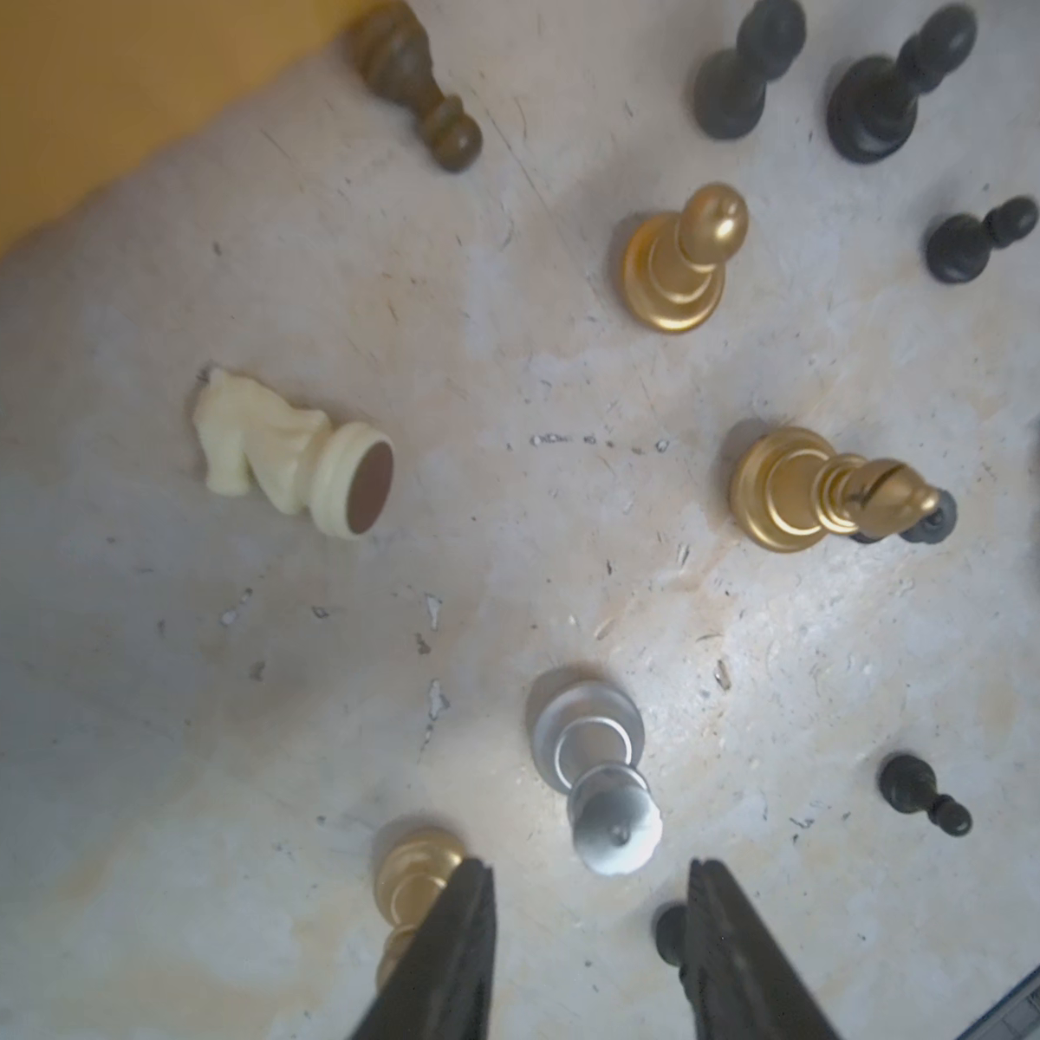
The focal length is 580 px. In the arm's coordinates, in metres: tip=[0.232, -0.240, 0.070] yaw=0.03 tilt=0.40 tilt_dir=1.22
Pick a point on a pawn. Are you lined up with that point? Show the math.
Pawn: at (385, 37)
Spot straight below the gripper: (543, 749)
Offset right in the image ≈ -0.031 m
Offset up in the image ≈ 0.142 m
Image right, in the arm's axes = (cos(yaw), sin(yaw)) = (cos(0.03), sin(0.03)) = (1.000, 0.030)
Image up, in the arm's axes = (-sin(yaw), cos(yaw)) = (-0.030, 1.000)
Move = offset right · image right + offset up · image up = -0.031 · (1.000, 0.030) + 0.142 · (-0.030, 1.000) = (-0.035, 0.141) m
Goal = tip + move = (0.232, -0.240) + (-0.035, 0.141) = (0.197, -0.099) m
Length of the move = √((-0.035)² + 0.141²) = 0.145 m
Lined up (within 0.02 m)? 0.145 ≥ 0.02, so no
